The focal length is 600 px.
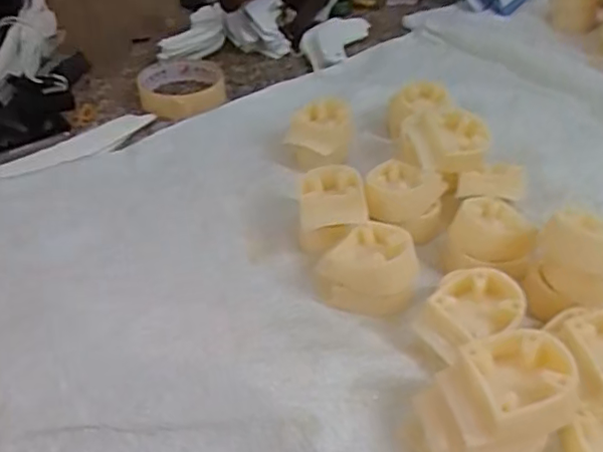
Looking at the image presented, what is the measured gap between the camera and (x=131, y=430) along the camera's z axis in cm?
32.1

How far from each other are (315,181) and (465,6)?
45.6cm

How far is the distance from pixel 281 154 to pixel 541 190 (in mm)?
221

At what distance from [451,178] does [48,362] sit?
305 mm

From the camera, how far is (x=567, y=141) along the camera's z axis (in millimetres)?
553

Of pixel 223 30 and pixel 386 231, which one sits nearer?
pixel 386 231

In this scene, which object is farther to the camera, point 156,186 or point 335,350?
point 156,186

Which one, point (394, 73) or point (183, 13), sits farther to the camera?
point (183, 13)

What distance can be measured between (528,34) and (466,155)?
304 millimetres

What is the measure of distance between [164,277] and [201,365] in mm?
79

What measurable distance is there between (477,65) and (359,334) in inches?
15.74

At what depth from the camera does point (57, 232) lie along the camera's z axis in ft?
1.411

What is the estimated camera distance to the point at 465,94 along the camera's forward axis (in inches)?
24.19

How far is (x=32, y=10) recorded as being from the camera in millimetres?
598

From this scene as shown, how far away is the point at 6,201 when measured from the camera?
44.8cm

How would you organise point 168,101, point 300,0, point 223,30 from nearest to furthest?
point 168,101
point 223,30
point 300,0

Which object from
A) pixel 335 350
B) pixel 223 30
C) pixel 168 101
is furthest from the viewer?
pixel 223 30

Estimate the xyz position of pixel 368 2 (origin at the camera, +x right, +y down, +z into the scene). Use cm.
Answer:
(9.4, -31.3, 83.3)

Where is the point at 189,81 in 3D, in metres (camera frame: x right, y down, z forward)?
(-0.120, -0.154, 0.643)

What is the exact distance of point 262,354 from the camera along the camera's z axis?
34.9cm

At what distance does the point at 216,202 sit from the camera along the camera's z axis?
477 mm

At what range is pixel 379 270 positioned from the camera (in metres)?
0.371

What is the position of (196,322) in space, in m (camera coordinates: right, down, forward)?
(-0.064, 0.060, 0.369)
